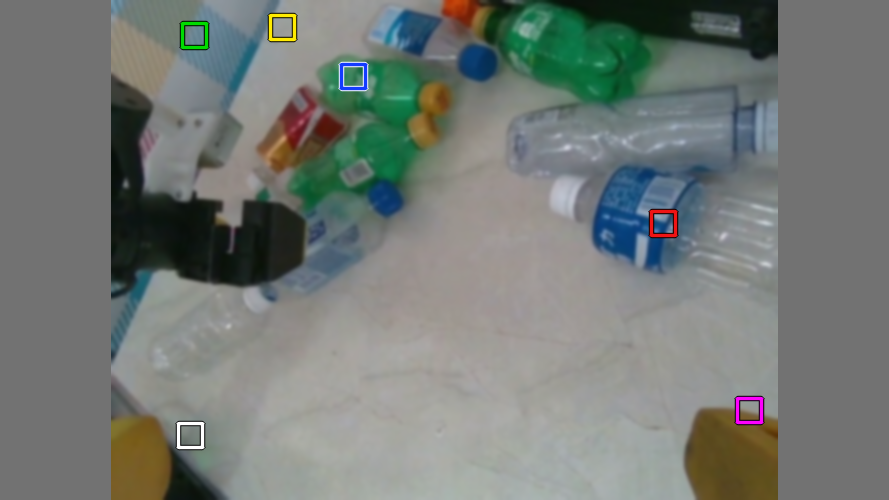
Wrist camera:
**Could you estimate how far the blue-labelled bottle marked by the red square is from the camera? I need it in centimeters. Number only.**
31.3

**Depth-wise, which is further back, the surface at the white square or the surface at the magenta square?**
surface at the white square

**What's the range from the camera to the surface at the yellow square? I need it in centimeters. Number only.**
72.9

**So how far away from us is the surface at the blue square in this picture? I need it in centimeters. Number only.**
51.2

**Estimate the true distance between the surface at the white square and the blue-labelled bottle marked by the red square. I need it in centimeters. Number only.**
53.1

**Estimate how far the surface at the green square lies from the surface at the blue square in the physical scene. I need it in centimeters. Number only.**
37.3

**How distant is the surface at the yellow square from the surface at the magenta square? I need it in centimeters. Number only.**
71.3

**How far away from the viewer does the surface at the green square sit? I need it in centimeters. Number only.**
72.9

